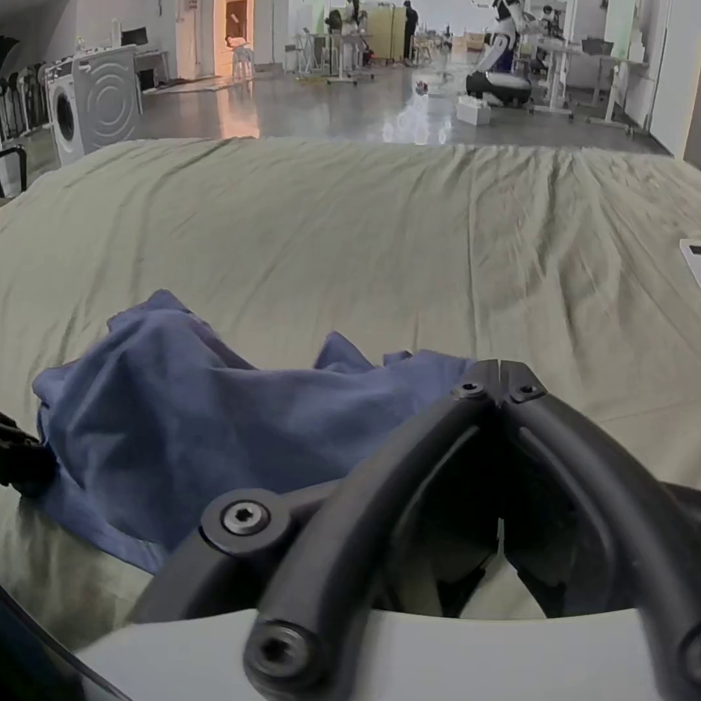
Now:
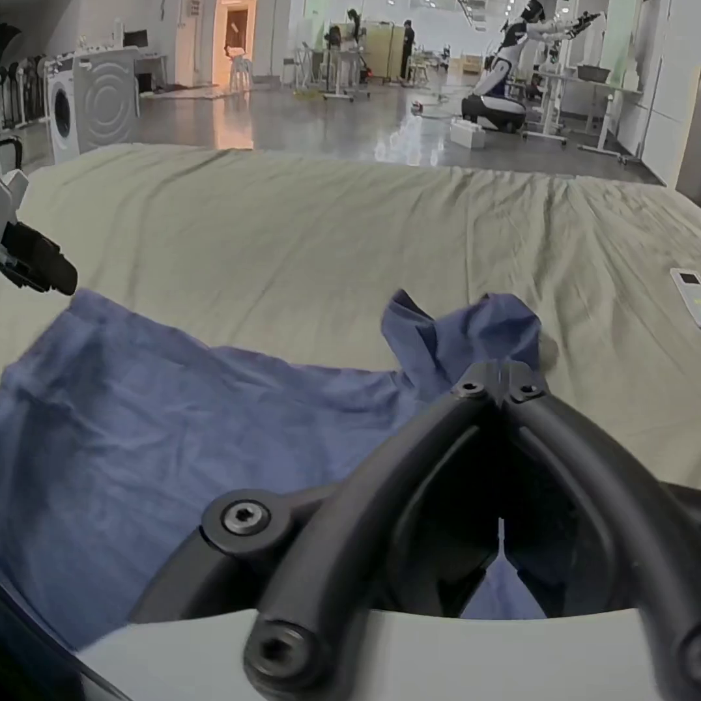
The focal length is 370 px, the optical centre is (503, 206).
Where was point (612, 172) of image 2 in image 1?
[619, 143]
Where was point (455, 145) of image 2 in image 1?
[461, 123]
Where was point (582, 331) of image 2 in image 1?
[587, 306]
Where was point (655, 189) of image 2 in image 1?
[663, 159]
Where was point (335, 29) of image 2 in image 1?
[335, 13]
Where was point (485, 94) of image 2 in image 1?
[489, 70]
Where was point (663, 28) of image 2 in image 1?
out of view
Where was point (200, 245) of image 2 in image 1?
[202, 235]
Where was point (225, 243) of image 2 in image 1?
[226, 232]
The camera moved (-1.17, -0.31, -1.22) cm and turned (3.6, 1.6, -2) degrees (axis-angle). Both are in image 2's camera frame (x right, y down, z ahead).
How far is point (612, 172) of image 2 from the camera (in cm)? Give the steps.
Match in image 1: (619, 143)
Lens distortion: small
Without the rotation = (619, 143) rotated by (-3.6, -1.6, 2) degrees = (609, 171)
Parallax in x = 609 - 612 = -3 px, too small to triangulate
Depth ≈ 316.5 cm
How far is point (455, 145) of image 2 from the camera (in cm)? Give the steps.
Match in image 1: (461, 123)
Lens distortion: small
Without the rotation = (461, 123) rotated by (-3.6, -1.6, 2) degrees = (454, 145)
Parallax in x = 454 - 455 = -1 px, too small to triangulate
Depth ≈ 327.3 cm
